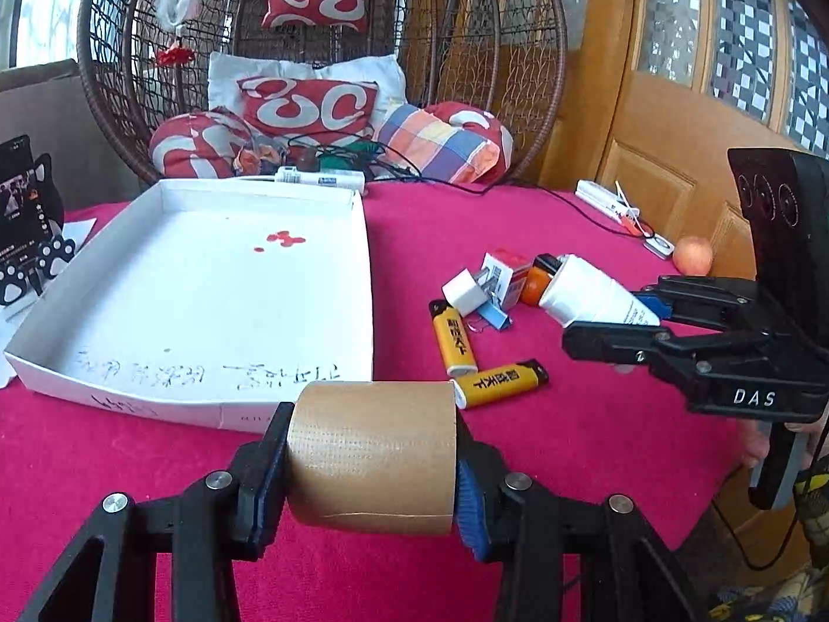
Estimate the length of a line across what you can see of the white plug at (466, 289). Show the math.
True size ≈ 3.2 cm
Edge pixels: (455, 276), (478, 305)
Size in the image = √((478 − 455)² + (305 − 276)²) = 37 px
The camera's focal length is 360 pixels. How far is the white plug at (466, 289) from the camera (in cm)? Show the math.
Distance from the camera = focal length × true size / size in the image = 360 × 3.2 / 37 = 31.1 cm
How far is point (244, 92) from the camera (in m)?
0.72
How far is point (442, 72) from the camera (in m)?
0.85
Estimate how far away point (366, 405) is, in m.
0.10
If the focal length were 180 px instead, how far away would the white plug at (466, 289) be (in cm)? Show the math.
Distance from the camera = focal length × true size / size in the image = 180 × 3.2 / 37 = 15.6 cm
